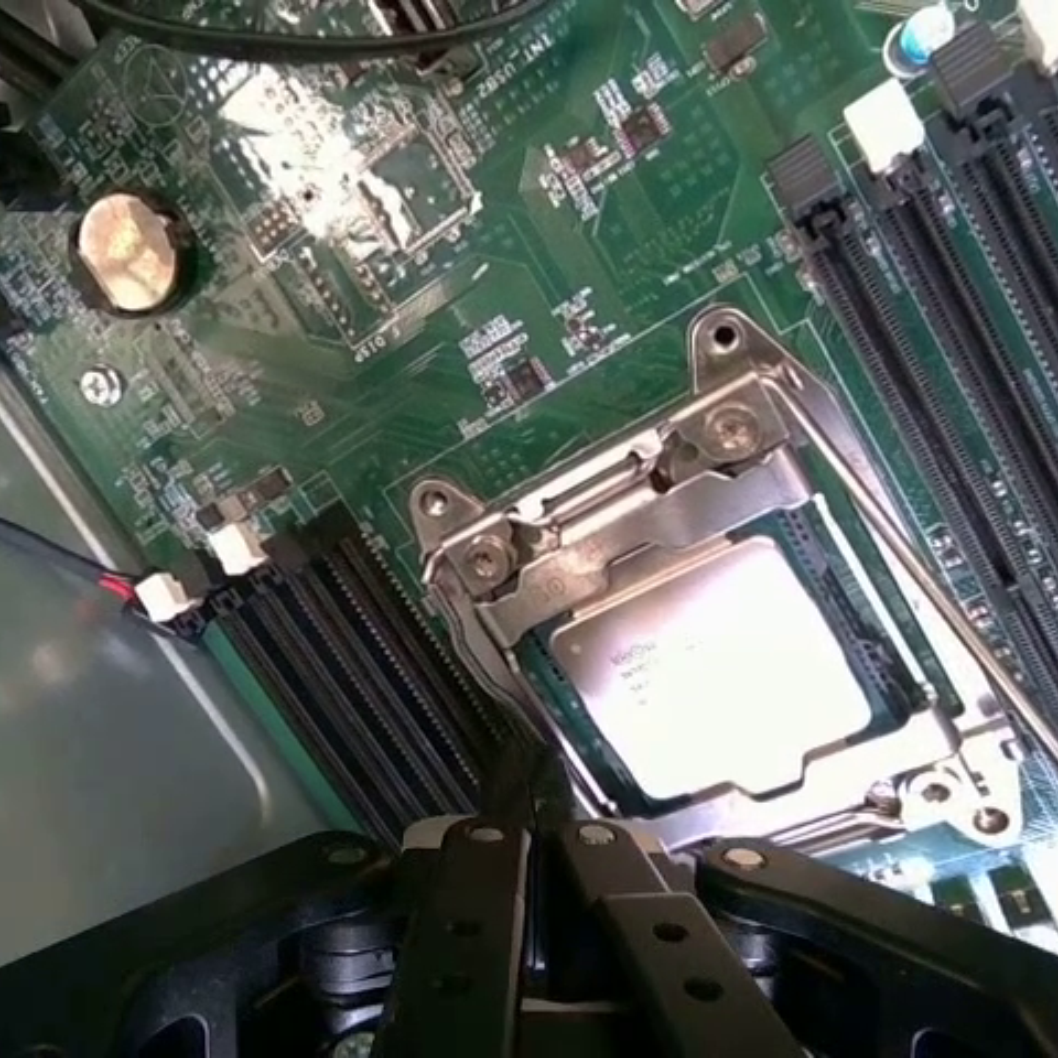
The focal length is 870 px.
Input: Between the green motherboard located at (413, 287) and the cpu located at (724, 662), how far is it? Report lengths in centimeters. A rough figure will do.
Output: About 8 cm.
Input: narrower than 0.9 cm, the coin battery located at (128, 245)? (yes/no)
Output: No.
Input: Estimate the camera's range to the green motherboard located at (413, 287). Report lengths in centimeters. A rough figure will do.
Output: About 15 cm.
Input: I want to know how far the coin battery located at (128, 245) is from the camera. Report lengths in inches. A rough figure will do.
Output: About 6 in.
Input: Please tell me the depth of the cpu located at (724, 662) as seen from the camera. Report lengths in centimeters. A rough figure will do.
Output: About 14 cm.
